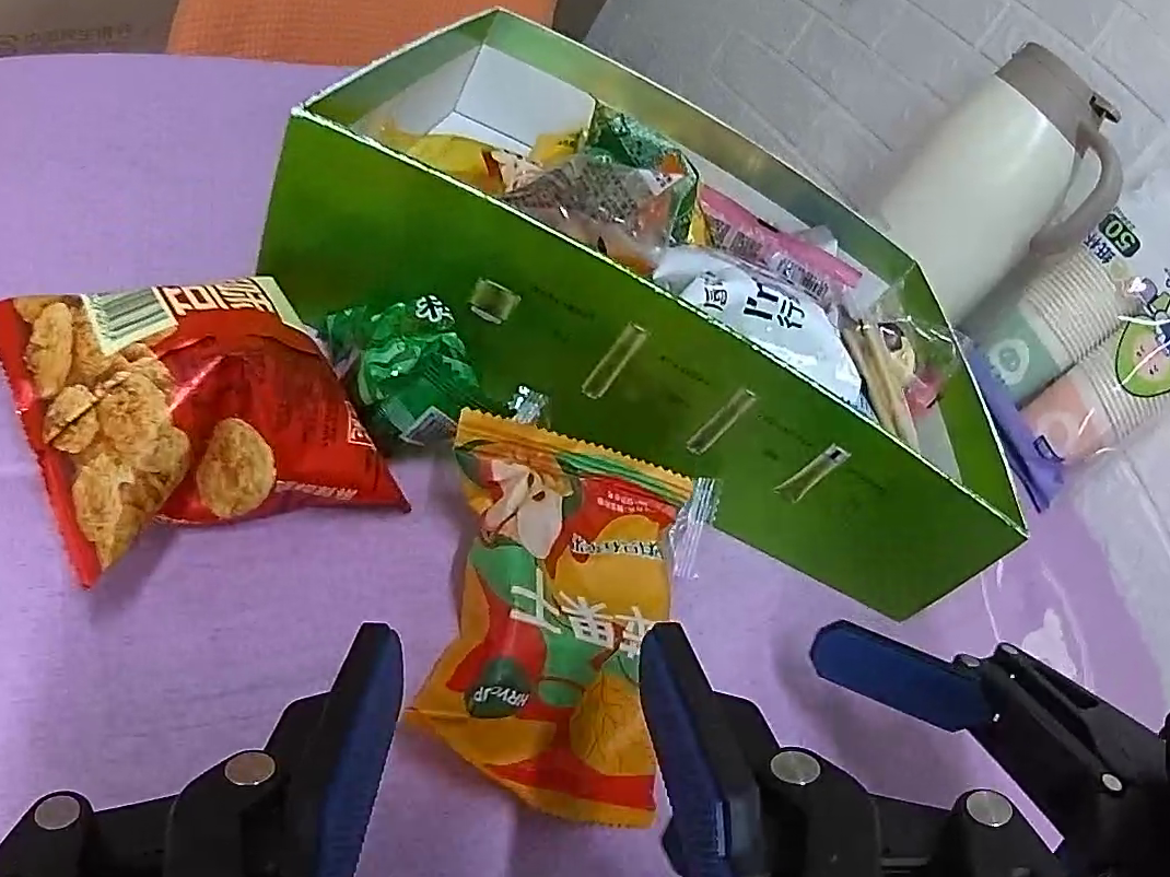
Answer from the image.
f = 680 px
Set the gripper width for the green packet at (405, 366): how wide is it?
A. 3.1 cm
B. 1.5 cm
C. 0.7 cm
A
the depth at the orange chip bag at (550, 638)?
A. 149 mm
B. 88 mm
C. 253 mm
A
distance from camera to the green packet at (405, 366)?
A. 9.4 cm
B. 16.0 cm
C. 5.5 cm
B
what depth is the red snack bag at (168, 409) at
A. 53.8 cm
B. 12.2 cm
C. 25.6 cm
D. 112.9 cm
B
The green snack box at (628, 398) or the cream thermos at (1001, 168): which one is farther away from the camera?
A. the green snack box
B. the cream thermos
B
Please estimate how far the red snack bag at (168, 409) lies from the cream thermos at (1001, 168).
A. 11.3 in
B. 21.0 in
B
